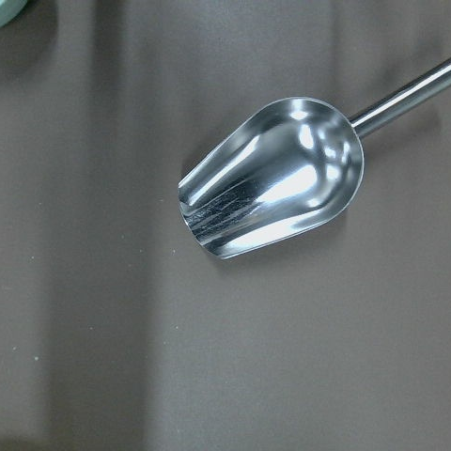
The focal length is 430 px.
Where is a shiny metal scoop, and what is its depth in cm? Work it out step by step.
Location: (285, 174)
Endpoints: (290, 97), (360, 182)
Span in the image = √((360 − 290)² + (182 − 97)²) = 110 px
True span ≈ 8.0 cm
Distance = focal length × true span ÷ span in the image = 430 × 8.0 ÷ 110 = 31.3 cm
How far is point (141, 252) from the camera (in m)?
0.356
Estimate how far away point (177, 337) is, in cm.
35.8
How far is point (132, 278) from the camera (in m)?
0.357
